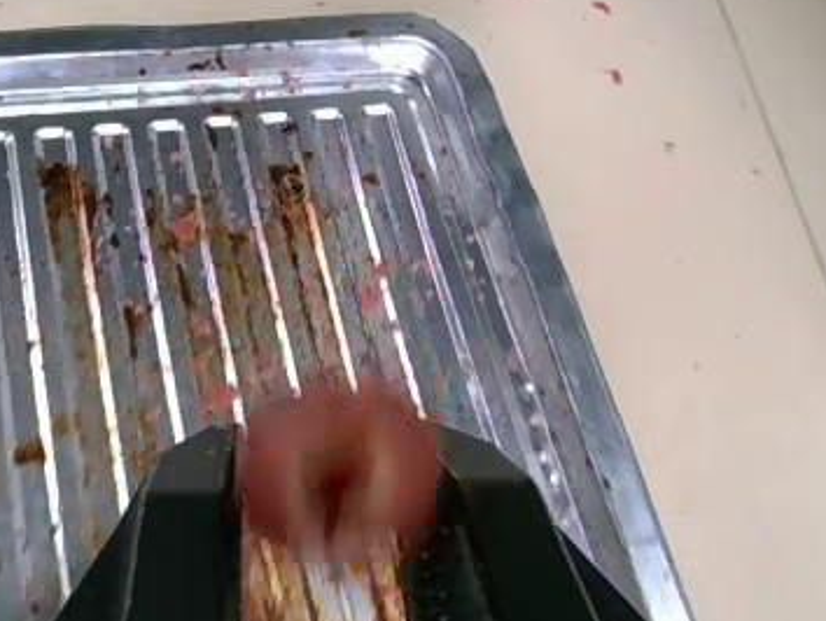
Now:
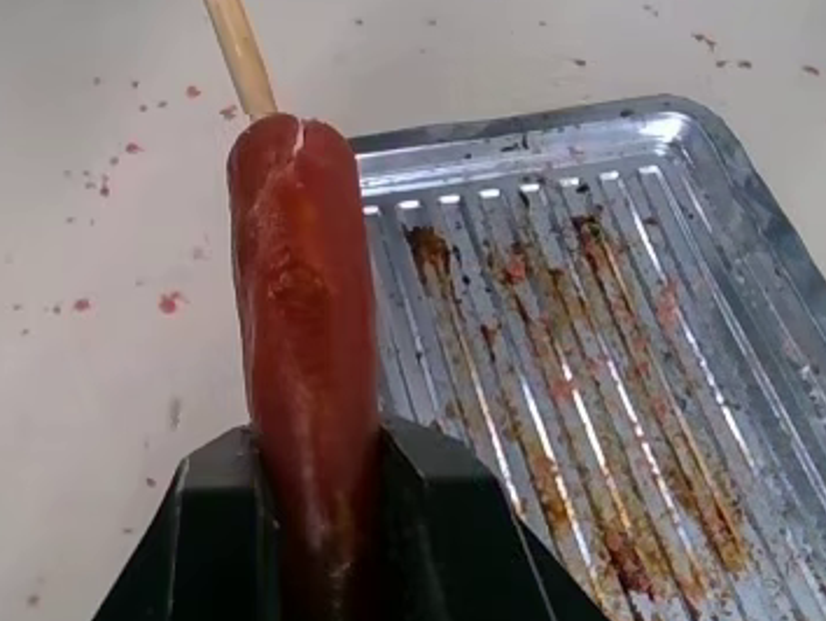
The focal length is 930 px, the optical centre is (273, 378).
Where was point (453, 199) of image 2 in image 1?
[116, 130]
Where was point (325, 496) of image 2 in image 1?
moved
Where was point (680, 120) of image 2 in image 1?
[423, 48]
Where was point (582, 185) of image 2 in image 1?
[289, 123]
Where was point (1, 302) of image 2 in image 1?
out of view
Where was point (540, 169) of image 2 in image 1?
[238, 97]
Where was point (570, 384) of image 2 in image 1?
[232, 391]
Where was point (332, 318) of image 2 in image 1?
moved
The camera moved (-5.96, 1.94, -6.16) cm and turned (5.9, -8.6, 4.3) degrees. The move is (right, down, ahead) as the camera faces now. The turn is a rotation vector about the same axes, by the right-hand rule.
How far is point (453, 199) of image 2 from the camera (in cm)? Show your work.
Same point in image 1: (116, 130)
Lens distortion: small
Without the rotation = (116, 130) rotated by (-5.9, 8.6, -4.3) degrees = (245, 240)
Parallax in x = 245 - 453 = -208 px
Pixels from centre = 245 - 273 = -28 px
Depth = (focal length · move right - pixels from centre · move ahead) / parallax = (930 · (-5.96) - (-28) · (-6.16)) / (-208) = (-5542.8 - 172.48) / (-208) = -5715.28 / (-208) = 27.5 cm
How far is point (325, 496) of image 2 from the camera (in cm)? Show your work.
Same point in image 1: it moved, so can't triangulate
Depth by eye ≈ 8.4 cm
